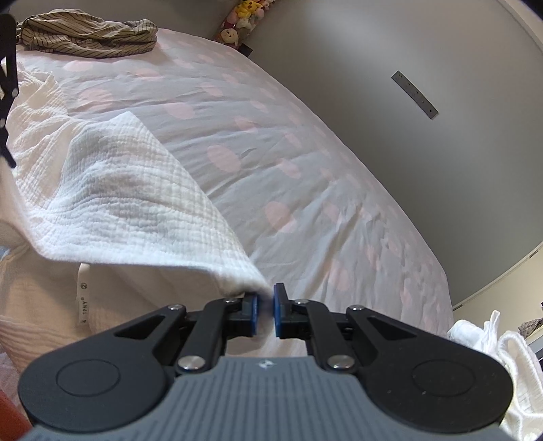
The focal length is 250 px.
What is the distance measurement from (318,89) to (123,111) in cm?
182.4

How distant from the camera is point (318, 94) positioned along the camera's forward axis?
1815 mm

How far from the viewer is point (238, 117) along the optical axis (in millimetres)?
589

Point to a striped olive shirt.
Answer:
(88, 34)

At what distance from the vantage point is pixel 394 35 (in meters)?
1.345

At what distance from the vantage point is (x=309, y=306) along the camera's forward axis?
3.68 inches

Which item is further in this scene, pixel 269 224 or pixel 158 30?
pixel 158 30

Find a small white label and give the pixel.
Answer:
[82,301]

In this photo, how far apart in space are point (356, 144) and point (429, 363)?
2023 millimetres

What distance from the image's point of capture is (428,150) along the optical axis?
159.2 centimetres

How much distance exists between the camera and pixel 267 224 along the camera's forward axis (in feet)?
1.383

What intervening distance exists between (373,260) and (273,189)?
0.313 meters

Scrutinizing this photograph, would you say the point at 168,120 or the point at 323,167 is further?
the point at 323,167

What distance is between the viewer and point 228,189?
1.358 ft

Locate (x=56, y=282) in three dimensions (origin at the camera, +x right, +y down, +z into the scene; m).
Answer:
(-0.199, 0.052, 0.177)

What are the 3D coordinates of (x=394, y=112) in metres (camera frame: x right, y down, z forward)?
(0.979, -0.872, 1.613)

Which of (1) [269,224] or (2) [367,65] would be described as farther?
(2) [367,65]

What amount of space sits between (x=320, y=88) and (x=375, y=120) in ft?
1.654

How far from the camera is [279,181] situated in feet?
1.731
